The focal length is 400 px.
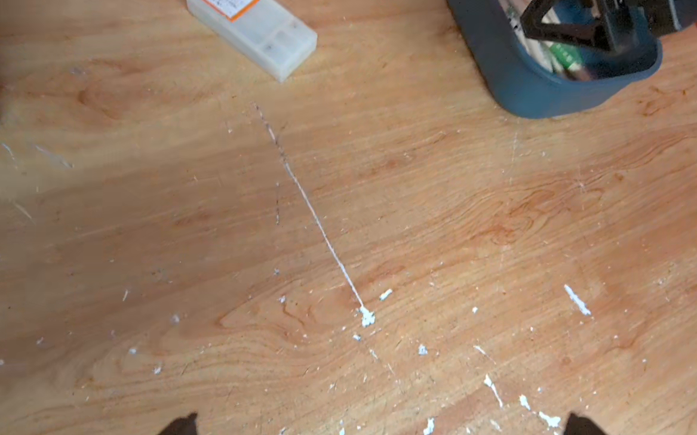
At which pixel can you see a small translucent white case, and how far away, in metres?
[250, 21], 0.324 metres

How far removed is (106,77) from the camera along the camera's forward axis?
0.995 ft

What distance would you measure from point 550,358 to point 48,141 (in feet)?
1.23

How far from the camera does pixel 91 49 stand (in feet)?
1.01

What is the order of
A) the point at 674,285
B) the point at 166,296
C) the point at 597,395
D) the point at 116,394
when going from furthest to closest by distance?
1. the point at 674,285
2. the point at 597,395
3. the point at 166,296
4. the point at 116,394

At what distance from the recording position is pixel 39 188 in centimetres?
26.8

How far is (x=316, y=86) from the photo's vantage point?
335 mm

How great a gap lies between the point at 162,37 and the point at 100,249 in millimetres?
164

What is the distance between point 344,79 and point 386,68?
4.2cm

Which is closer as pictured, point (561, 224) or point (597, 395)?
point (597, 395)

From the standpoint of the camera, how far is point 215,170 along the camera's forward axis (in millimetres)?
294

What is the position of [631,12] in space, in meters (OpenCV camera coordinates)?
(0.165, -0.112, 0.220)

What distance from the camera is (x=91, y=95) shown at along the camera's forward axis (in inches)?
11.67

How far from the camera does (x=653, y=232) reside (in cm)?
34.8

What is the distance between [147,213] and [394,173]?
177 mm

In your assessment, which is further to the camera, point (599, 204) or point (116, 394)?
point (599, 204)

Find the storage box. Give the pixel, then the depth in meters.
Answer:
(542, 91), 0.322 meters

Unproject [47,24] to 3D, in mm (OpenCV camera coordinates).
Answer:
(-220, -134, 309)

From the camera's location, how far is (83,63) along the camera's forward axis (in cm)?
30.4

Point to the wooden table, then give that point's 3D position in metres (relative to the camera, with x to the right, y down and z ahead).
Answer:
(107, 247), at (-0.149, 0.017, 0.263)
